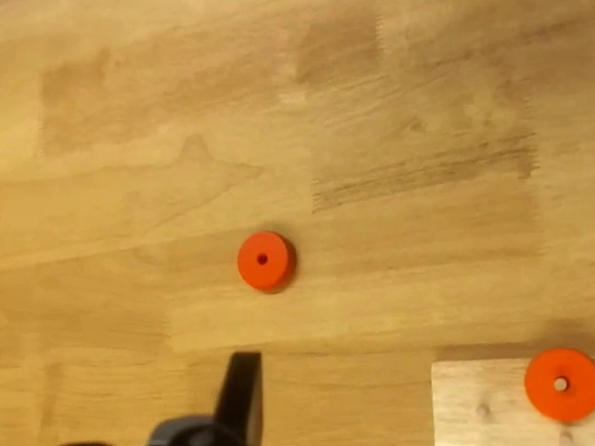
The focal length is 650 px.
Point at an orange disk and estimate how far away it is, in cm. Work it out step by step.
Pixel: (561, 376)
Opposite edges: (563, 348), (563, 421)
Size in the image = 421 - 348 = 73 px
Real size ≈ 3.7 cm
Depth = focal length * real size / size in the image = 650 * 3.7 / 73 = 32.9 cm
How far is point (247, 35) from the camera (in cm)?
44.0
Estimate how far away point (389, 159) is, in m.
0.40
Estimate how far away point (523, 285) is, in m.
0.36
